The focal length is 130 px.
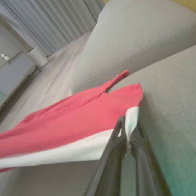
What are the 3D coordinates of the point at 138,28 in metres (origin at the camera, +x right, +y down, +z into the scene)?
(0.153, -0.270, 0.518)

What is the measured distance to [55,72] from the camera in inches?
96.30

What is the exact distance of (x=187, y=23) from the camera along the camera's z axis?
386 mm

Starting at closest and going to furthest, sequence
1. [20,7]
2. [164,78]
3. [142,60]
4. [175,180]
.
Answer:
[175,180] < [164,78] < [142,60] < [20,7]

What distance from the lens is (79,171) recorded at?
0.177m

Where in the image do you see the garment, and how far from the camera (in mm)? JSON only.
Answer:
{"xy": [69, 122], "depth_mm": 222}

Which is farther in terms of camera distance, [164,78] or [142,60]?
[142,60]

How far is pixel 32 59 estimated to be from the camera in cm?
326.7

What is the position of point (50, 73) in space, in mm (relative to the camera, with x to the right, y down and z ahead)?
(-792, -410, 2558)

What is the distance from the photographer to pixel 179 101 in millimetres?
157

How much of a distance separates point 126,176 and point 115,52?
44.7cm

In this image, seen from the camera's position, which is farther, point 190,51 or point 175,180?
point 190,51

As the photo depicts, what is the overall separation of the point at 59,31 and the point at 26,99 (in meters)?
2.218

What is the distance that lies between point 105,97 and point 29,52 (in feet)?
11.957

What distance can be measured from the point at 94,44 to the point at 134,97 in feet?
1.789

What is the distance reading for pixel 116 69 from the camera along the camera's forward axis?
1.580 ft

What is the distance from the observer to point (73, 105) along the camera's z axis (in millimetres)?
290

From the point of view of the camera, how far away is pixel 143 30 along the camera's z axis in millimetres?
481
